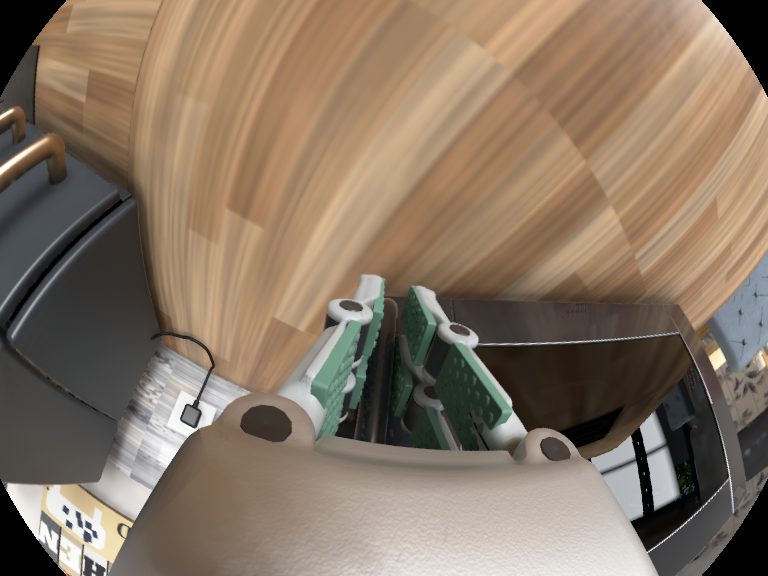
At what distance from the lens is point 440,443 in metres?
0.074

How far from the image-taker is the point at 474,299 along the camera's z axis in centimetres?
20.7

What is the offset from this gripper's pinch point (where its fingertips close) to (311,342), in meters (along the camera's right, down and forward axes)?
(-0.089, 0.041, 0.172)

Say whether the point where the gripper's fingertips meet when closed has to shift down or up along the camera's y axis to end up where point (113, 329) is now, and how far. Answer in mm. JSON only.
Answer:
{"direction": "down", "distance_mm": 24}

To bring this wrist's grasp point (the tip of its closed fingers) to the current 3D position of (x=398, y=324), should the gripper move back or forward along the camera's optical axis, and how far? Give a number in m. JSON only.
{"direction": "forward", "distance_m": 0.064}

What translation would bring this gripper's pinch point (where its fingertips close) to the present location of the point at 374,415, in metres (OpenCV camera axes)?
(-0.006, 0.031, -0.023)

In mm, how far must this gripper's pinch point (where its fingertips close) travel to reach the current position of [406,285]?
100

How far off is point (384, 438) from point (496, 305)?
0.146m

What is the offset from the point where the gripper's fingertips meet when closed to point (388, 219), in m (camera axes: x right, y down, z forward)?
(0.002, -0.074, 0.053)

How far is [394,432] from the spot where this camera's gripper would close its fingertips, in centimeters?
5.8

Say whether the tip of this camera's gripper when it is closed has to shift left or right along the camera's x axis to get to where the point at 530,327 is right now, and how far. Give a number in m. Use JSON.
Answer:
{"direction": "right", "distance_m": 0.115}

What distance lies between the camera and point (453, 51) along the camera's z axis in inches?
3.83

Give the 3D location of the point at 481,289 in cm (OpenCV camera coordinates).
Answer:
(8.6, 0.1, 21.6)

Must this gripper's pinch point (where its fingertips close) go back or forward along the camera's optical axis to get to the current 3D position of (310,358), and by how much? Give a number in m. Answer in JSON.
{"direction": "back", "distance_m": 0.066}

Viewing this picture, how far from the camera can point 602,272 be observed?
0.185 m

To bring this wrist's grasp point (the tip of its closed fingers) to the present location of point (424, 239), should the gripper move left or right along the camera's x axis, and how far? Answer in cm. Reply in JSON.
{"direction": "right", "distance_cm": 2.9}

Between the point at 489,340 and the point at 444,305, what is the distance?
47 mm

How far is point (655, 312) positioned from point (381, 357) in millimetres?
313

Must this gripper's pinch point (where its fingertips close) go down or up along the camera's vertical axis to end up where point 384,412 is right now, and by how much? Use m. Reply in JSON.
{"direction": "down", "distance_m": 0.031}

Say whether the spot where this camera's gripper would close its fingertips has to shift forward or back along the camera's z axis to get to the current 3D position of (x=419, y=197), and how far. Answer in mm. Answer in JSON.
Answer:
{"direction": "forward", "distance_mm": 39}
